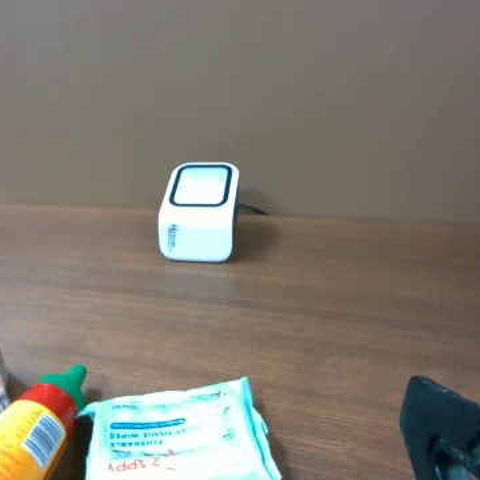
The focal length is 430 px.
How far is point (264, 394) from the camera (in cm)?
33.2
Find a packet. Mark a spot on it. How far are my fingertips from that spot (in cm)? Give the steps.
Where the fingertips would meet: pixel (192, 397), depth ≈ 9.5 cm
Packet: pixel (187, 434), depth ≈ 27.4 cm
Forward = object depth − fingertip depth = 27.4 − 9.5 = 17.9 cm
Right of the fingertips ≈ -0.4 cm
Down from the fingertips ≈ 8.9 cm
Straight-line distance = √(forward² + right² + down²) = √(17.9² + (-0.4)² + 8.9²) = 20.0 cm
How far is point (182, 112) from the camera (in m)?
0.607
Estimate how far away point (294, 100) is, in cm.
55.9
